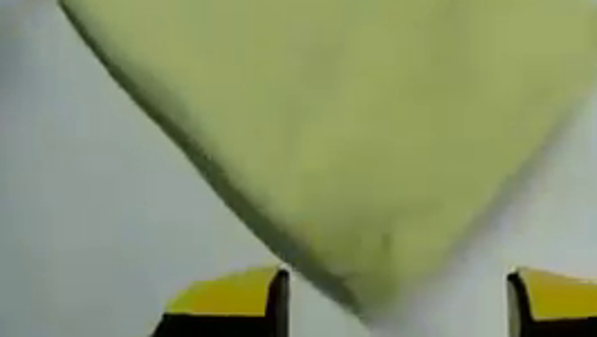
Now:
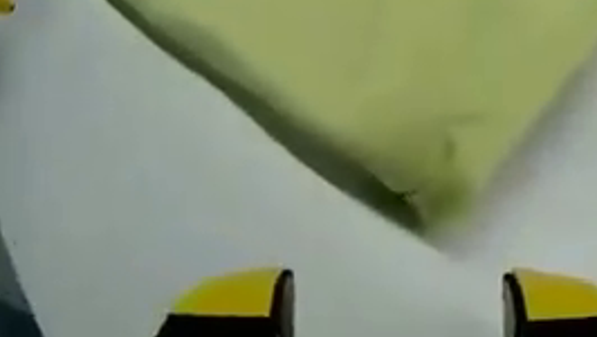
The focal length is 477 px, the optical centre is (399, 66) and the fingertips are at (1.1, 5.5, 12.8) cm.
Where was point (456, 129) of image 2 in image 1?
[396, 218]
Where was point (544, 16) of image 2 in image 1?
[505, 85]
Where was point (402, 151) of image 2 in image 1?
[344, 232]
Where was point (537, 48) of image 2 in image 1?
[491, 126]
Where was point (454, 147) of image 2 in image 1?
[391, 239]
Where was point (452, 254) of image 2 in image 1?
out of view
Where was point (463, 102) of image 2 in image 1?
[408, 183]
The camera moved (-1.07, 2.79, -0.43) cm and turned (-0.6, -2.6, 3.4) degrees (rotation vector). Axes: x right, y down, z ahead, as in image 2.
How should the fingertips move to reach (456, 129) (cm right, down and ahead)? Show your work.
Same point in image 1: (396, 218)
Lens distortion: small
Corrected for the turn = (396, 218) rotated by (0.6, 2.6, -3.4) degrees = (426, 212)
Disparity in y = 212 - 129 = 83 px
Pixels from centre = 212 - 66 = 146 px
Depth = (focal length * move down - pixels from centre * move ahead) / disparity = (477 * 2.79 - 146 * (-0.43)) / 83 = (1330.83 - (-62.78)) / 83 = 1393.61 / 83 = 16.8 cm
Right of the camera = (x - centre x) * depth / focal length = (456 - 399) * 16.8 / 477 = 2.0 cm
Down from the camera = (y - centre y) * depth / focal length = (129 - 66) * 16.8 / 477 = 2.2 cm
Offset = (right, down, depth) - fingertips = (2.0, 2.2, 16.8) - (1.1, 5.5, 12.8) = (0.9, -3.3, 4.0) cm
Would closing now pinch that exact spot? no
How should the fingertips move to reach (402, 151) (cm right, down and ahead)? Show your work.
Same point in image 1: (344, 232)
Lens distortion: too large to triangulate
Depth: about 17.2 cm
Right of the camera = (x - centre x) * depth / focal length = (402 - 399) * 17.2 / 477 = 0.1 cm
Down from the camera = (y - centre y) * depth / focal length = (151 - 66) * 17.2 / 477 = 3.1 cm
Offset = (right, down, depth) - fingertips = (0.1, 3.1, 17.2) - (1.1, 5.5, 12.8) = (-1.0, -2.4, 4.4) cm
Would closing now pinch that exact spot? no
